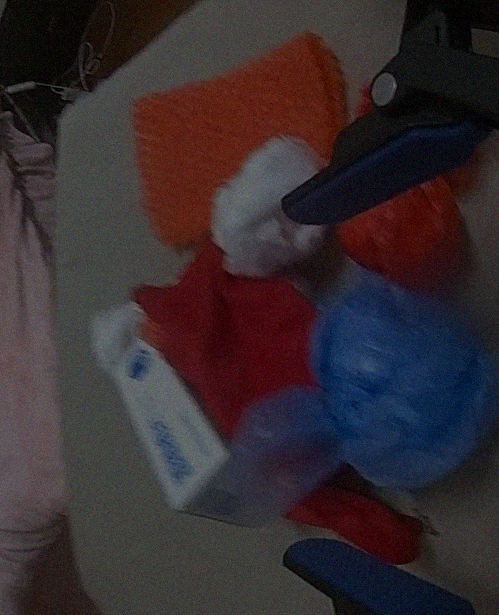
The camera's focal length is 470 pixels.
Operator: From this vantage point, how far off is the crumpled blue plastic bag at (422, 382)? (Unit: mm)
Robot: Around 140 millimetres.
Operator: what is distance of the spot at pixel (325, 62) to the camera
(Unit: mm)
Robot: I'd say 209 millimetres.
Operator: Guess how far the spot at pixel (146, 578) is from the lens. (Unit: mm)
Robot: I'd estimate 360 millimetres.
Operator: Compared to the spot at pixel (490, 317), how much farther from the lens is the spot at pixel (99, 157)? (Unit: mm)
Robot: By about 250 millimetres.
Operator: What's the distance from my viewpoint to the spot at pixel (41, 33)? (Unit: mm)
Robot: The depth is 1556 millimetres.
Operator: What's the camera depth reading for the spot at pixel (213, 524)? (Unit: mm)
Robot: Approximately 291 millimetres.
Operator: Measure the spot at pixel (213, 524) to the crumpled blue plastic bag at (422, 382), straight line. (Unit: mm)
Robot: About 210 millimetres.
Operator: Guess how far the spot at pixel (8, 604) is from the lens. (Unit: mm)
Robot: The depth is 804 millimetres.
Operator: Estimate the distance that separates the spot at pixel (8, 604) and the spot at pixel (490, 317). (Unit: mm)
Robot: approx 1119 millimetres
